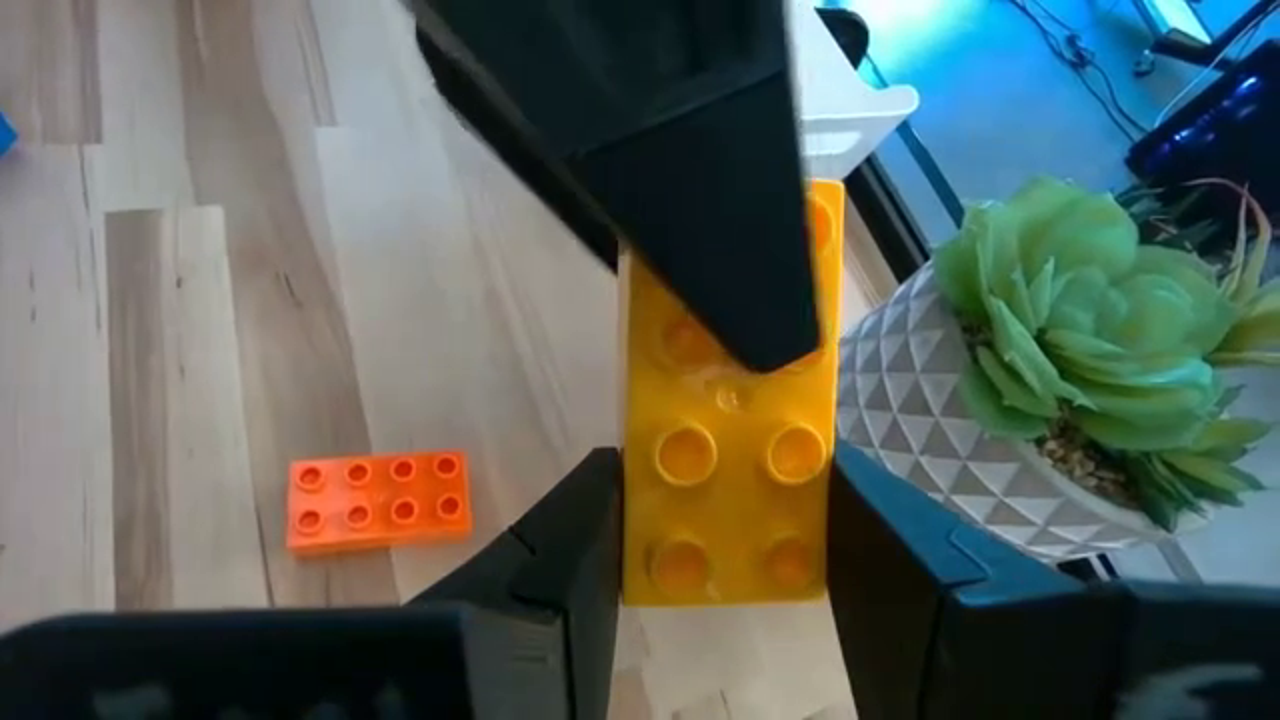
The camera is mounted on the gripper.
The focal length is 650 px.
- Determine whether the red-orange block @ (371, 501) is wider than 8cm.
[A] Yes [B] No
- B
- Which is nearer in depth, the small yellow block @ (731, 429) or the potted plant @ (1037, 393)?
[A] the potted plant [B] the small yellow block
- B
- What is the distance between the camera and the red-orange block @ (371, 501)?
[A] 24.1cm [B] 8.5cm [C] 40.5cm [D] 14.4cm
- A
